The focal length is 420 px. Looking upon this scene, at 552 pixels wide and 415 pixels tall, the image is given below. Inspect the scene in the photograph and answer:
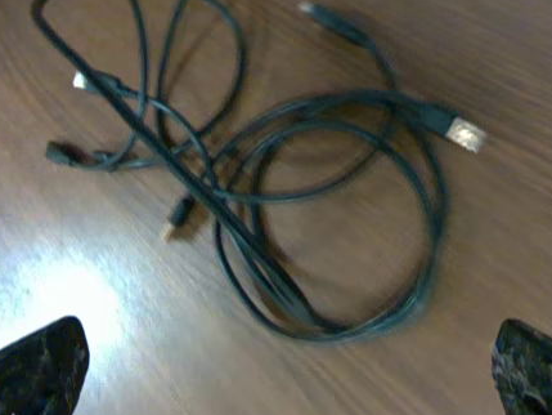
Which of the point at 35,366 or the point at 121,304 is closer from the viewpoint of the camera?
the point at 35,366

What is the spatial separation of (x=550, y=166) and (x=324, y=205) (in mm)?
125

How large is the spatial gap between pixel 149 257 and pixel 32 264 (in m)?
0.119

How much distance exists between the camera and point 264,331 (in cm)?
25.8

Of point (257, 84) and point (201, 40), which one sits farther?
point (201, 40)

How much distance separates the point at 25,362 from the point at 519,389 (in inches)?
3.85

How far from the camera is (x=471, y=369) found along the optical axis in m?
0.210

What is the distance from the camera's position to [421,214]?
236 millimetres

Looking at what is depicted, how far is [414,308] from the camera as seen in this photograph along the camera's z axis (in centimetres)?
22.6

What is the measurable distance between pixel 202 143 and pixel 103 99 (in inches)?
4.87

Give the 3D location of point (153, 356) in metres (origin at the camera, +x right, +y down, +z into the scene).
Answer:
(-0.082, 0.100, 0.285)

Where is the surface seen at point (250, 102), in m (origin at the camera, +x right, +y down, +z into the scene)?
(-0.018, -0.075, 0.298)

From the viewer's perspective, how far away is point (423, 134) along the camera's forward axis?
24.4 centimetres

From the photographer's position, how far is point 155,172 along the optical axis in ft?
1.047

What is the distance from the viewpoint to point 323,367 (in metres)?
0.240

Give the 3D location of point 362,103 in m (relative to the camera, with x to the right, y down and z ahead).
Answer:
(0.055, -0.066, 0.264)

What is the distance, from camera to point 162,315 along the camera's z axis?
0.950ft

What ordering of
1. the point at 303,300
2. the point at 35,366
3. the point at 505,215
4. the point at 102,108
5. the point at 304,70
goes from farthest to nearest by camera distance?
the point at 102,108 → the point at 304,70 → the point at 303,300 → the point at 505,215 → the point at 35,366

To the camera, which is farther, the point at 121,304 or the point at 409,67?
the point at 121,304

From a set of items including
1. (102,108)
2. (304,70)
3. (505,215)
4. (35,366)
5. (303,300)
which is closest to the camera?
(35,366)

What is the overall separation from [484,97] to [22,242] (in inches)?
14.53

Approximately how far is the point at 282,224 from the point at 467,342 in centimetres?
12.4

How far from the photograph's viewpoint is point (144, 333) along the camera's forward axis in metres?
0.292
